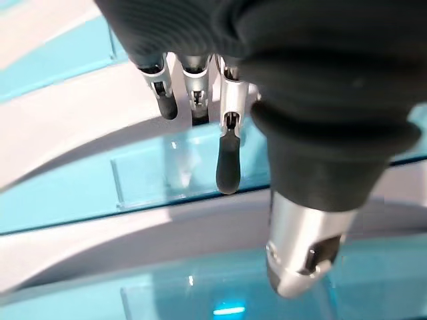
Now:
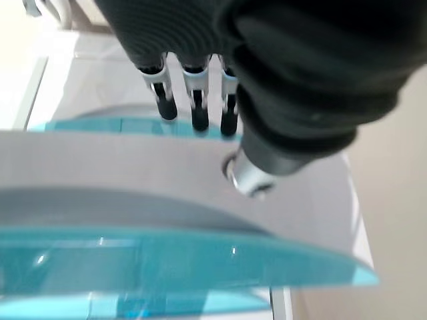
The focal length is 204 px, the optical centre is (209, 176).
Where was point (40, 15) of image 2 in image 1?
out of view
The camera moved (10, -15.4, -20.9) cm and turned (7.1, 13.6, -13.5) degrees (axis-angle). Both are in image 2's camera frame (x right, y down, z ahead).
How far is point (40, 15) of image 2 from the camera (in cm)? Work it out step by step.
In image 1: out of view, so can't triangulate
Depth by eye ≈ 47.4 cm
